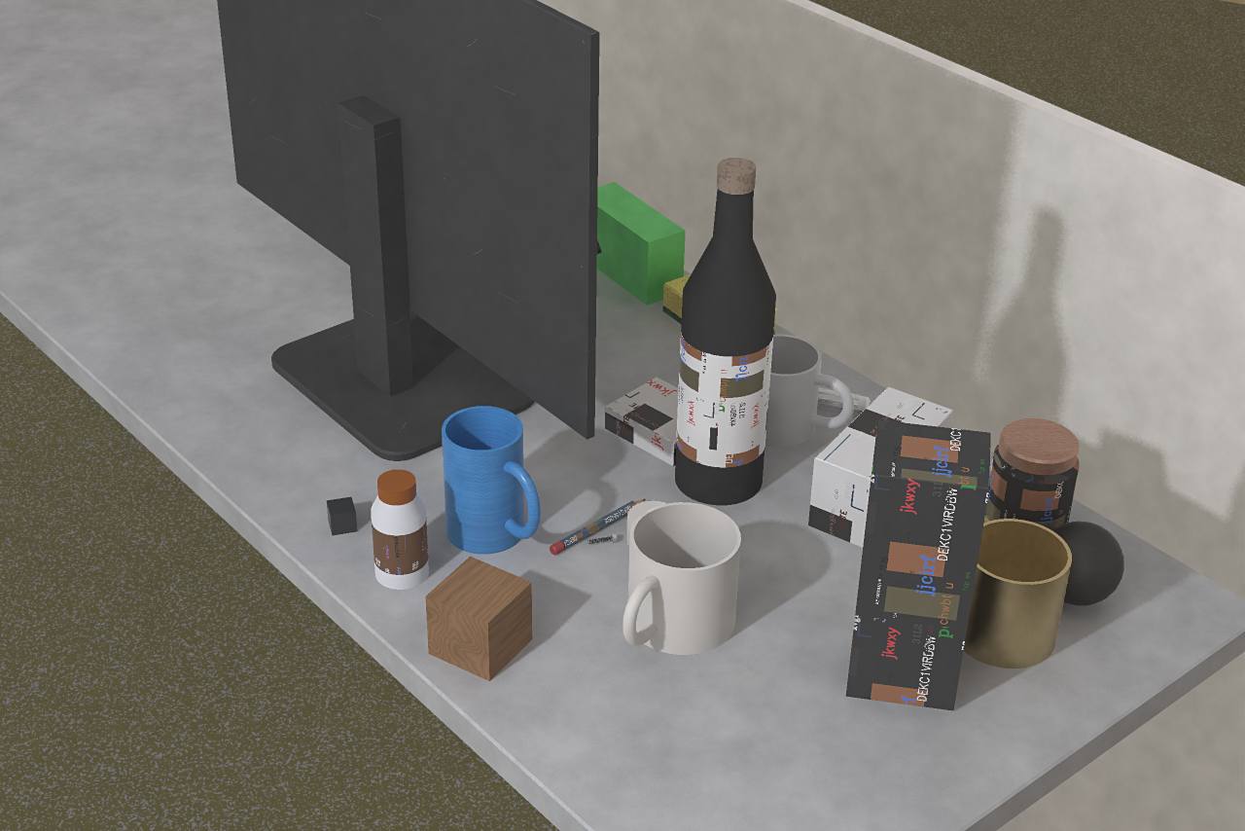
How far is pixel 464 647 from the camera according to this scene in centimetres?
140.2

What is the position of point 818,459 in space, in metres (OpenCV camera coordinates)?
(0.160, 0.036, 1.529)

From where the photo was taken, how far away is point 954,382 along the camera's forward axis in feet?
7.164

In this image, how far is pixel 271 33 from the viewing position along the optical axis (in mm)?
1693

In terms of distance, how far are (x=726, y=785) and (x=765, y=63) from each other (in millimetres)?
1148

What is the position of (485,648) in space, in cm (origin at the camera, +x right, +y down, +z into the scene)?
(-10.1, 17.3, 138.9)

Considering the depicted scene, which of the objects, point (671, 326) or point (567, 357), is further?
point (671, 326)

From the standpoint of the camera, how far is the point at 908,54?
2.054 metres

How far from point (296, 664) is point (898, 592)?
1503 millimetres

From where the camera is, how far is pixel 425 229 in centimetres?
159.6

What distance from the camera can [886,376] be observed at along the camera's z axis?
2.272 metres

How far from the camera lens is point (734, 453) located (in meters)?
1.563

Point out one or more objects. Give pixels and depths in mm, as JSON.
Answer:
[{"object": "pencil", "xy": [592, 527], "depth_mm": 1550}, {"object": "jar", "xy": [1034, 473], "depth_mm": 1478}]

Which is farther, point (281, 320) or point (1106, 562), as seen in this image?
point (281, 320)

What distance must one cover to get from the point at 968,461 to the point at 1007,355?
833 mm

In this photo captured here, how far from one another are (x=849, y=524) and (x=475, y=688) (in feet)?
1.146

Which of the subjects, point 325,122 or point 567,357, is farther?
point 325,122

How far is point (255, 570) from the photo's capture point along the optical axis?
2.836 metres
